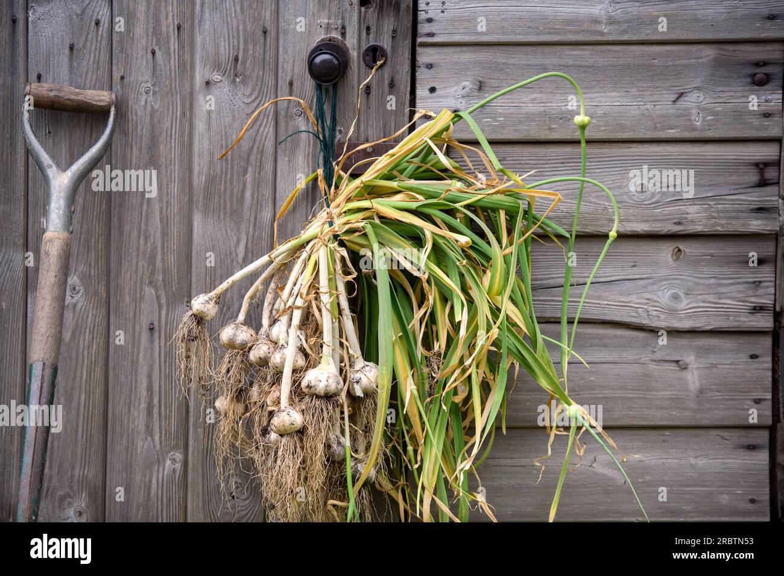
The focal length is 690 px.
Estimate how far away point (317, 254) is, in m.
0.782
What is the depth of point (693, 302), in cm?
90.9
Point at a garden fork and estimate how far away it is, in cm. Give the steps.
Pixel: (54, 272)
Opposite edges: (26, 520), (70, 87)
Apparent size = √((70 - 26)² + (520 - 87)²) = 435 px
Real size ≈ 54.0 cm
Depth = focal length × real size / apparent size = 690 × 54.0 / 435 = 85.7 cm
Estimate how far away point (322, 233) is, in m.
0.777
